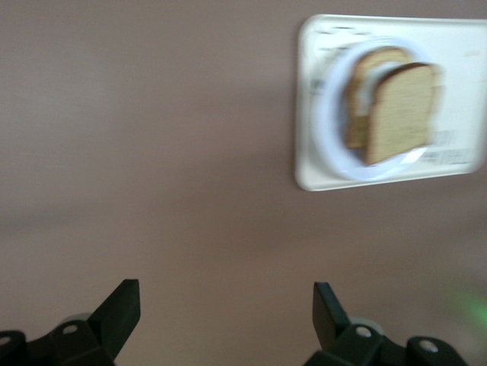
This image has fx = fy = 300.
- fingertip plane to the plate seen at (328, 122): 326 millimetres
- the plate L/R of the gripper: Right
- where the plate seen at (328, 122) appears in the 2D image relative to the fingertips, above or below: Above
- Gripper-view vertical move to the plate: Up
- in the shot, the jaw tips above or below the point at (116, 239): Below
